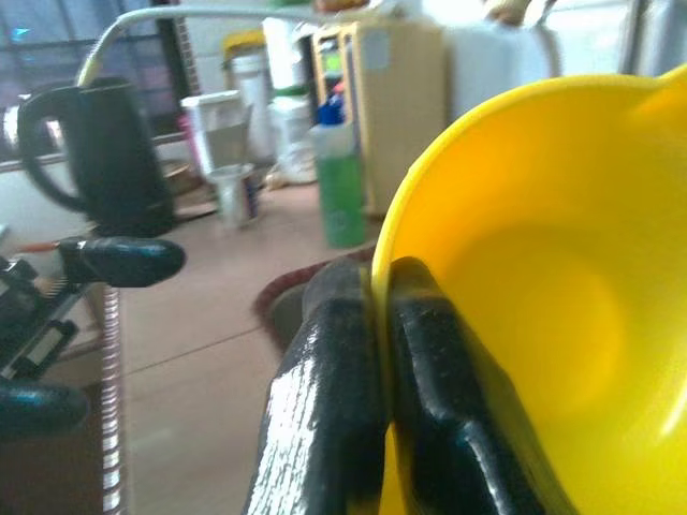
Can you estimate how far the yellow bowl at (558, 302) is from the spot at pixel (585, 305), in inches? Format: JSON
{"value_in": 0.4}
Please report the distance between the lens and the yellow bowl at (558, 302). (Unit: inches) Format: JSON
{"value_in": 5.4}
How far does the spot at pixel (64, 140) lie from the point of view of this shot, in inches? Format: JSON
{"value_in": 24.7}
what is distance between the spot at pixel (106, 428) and the spot at pixel (64, 140)
(Unit: inches) Format: JSON
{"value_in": 18.2}
Depth to the spot at pixel (332, 116), please. (Unit: inches) Format: JSON
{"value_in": 22.1}
